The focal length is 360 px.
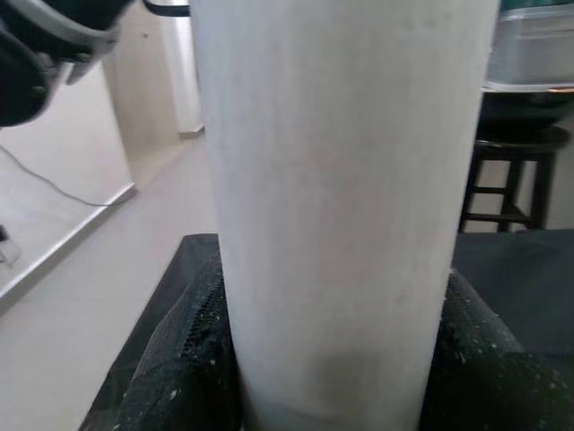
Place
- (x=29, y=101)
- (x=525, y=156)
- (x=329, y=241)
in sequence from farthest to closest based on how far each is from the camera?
(x=525, y=156)
(x=29, y=101)
(x=329, y=241)

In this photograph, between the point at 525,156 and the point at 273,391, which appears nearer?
the point at 273,391

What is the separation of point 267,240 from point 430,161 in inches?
1.05

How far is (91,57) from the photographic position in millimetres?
251

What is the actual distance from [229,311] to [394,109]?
4.1cm

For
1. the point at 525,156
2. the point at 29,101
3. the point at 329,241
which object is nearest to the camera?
the point at 329,241

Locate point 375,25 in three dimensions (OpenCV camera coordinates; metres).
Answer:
(0.011, -0.023, 0.045)

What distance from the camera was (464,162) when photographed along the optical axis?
5.8cm

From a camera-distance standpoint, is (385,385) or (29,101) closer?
(385,385)

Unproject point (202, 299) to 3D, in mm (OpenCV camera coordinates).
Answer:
(-15, 16, 66)

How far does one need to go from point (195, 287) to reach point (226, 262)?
0.050 ft

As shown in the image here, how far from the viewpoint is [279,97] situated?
0.050 meters

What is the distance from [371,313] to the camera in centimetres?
5.2

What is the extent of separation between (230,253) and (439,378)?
1.57 inches

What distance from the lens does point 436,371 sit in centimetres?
6.1

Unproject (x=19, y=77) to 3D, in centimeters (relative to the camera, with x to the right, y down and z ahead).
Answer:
(-17.1, -8.5, 23.2)

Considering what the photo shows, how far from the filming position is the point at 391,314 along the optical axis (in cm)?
5.3

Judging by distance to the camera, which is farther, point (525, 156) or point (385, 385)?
point (525, 156)

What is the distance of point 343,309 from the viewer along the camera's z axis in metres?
0.052

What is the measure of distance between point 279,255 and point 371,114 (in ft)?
0.077

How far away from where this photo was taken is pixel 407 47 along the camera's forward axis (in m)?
0.047

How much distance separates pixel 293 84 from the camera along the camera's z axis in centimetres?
4.9
